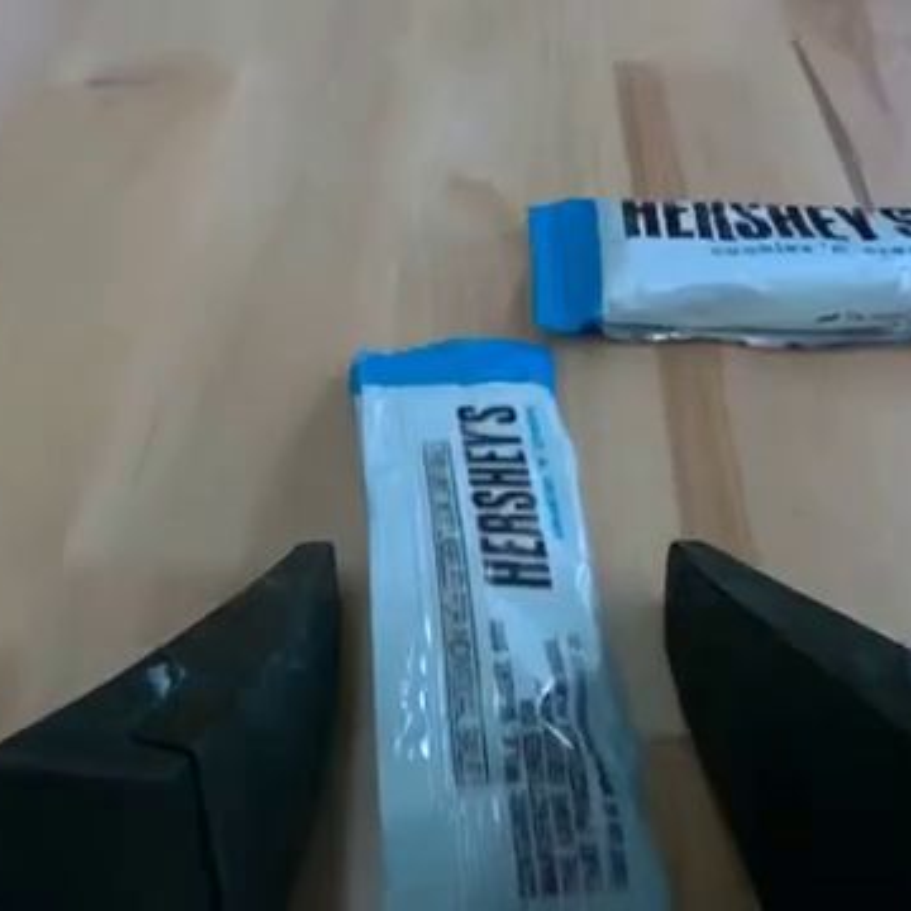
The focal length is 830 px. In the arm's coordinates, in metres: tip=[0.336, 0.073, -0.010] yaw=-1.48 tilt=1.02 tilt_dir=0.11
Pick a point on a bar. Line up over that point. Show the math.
Bar: pixel (494, 631)
Where the gripper would land: (522, 591)
Gap right in the picture ≈ -0.004 m
Gap up in the picture ≈ -0.010 m
Picture right, in the arm's axes = (cos(yaw), sin(yaw)) = (cos(-1.48), sin(-1.48)) = (0.091, -0.996)
Picture up, in the arm's axes = (-sin(yaw), cos(yaw)) = (0.996, 0.091)
Move = gap right · picture right + gap up · picture up = -0.004 · (0.091, -0.996) + (-0.010) · (0.996, 0.091) = (-0.010, 0.003) m
Goal = tip + move = (0.336, 0.073) + (-0.010, 0.003) = (0.326, 0.076) m
Length of the move = √((-0.010)² + 0.003²) = 0.010 m
Lined up before moving (within 0.02 m)? 0.010 < 0.02, so yes
